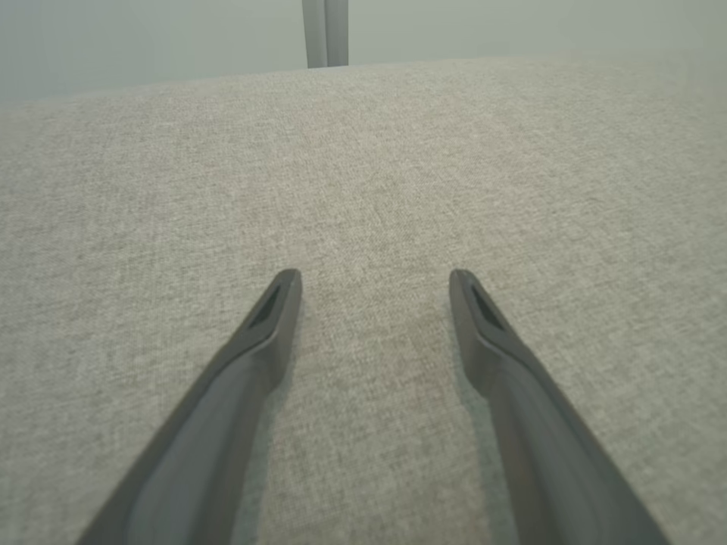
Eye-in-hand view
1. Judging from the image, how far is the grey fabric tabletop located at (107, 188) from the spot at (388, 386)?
0.137 meters
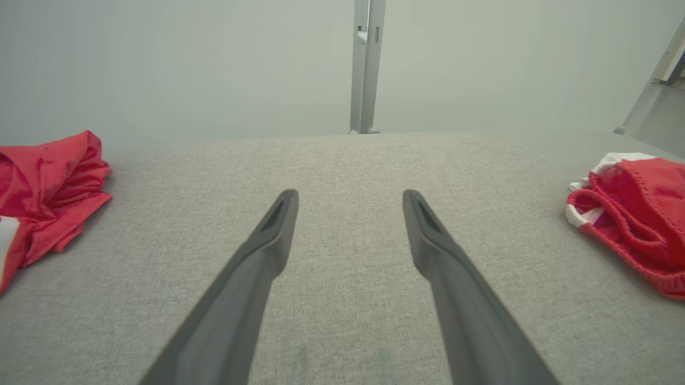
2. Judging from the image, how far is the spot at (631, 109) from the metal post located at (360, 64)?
1.007 meters
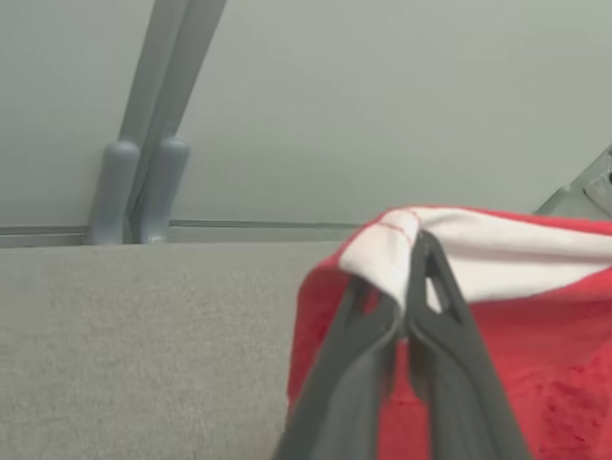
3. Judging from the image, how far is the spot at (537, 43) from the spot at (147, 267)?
0.689 meters
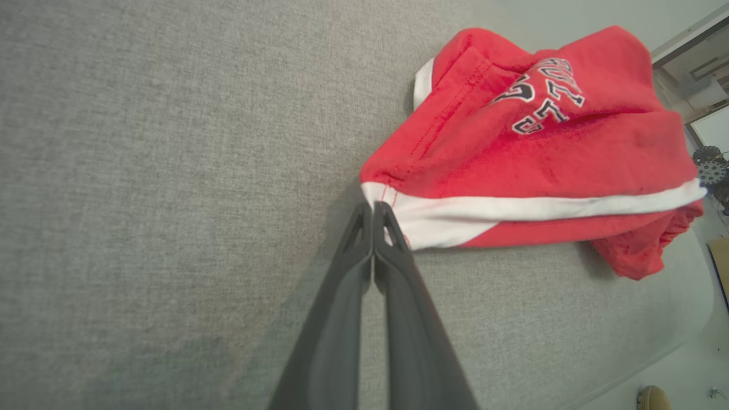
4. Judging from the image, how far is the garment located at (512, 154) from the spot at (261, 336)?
0.142 meters
